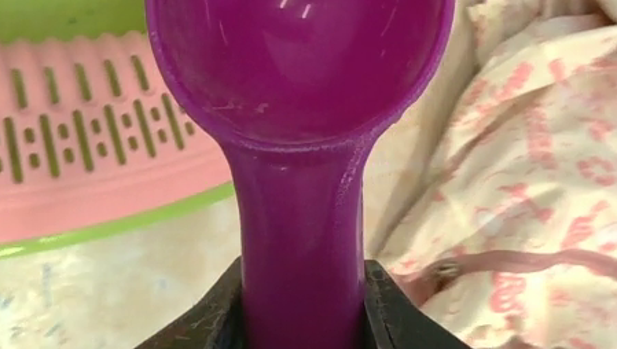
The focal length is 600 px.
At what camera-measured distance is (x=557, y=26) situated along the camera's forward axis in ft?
1.505

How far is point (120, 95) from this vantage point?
253 mm

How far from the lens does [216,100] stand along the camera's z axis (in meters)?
0.108

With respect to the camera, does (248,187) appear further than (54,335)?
No

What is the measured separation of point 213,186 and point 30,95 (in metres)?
0.088

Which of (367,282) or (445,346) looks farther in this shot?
(367,282)

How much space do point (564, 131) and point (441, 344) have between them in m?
0.402

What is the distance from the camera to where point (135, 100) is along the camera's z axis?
25.5cm

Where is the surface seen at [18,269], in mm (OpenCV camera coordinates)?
(-157, 52, 324)

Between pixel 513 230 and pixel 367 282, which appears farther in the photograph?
pixel 513 230

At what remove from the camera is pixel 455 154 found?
45.2cm

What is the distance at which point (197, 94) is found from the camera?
0.109m

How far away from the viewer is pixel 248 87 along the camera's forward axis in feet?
0.355

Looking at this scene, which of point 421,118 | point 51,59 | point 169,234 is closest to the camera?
point 51,59

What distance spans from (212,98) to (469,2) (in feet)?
1.424

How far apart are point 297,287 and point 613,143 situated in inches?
16.50

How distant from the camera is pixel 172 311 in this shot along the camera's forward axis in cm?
37.4

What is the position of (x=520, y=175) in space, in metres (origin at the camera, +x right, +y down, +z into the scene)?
(0.153, 0.001, 0.424)

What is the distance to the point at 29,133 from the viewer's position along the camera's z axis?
23.5cm

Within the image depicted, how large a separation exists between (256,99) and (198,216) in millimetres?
281

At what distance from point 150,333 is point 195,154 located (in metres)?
0.153

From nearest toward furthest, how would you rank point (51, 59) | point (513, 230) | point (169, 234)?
point (51, 59)
point (169, 234)
point (513, 230)

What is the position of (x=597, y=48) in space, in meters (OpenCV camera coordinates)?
(0.221, -0.096, 0.448)
